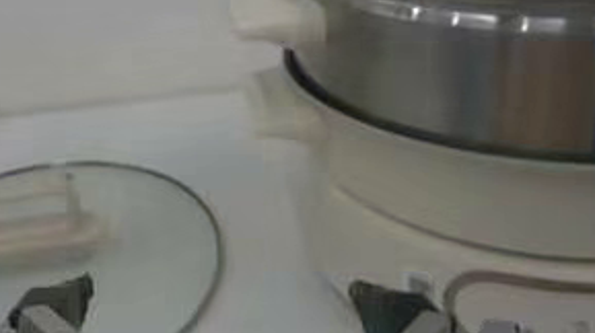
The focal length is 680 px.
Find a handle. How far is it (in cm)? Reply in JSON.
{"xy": [276, 17], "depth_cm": 34.3}
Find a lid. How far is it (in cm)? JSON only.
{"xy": [54, 220], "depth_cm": 48.2}
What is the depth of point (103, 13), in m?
0.695
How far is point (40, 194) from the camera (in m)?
0.485
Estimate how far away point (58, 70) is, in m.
0.723
